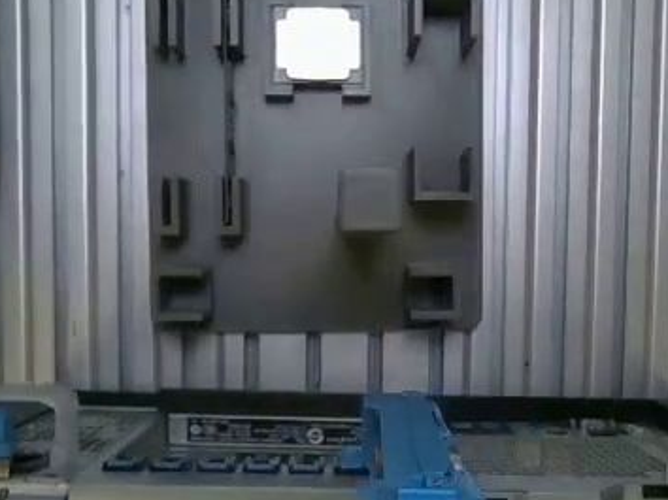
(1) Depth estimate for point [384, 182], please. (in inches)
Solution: 13.1
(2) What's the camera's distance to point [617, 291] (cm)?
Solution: 47.4
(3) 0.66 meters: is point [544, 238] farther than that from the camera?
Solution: nope
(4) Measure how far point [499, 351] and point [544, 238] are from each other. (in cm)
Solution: 7.8
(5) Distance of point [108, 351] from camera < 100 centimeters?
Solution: yep
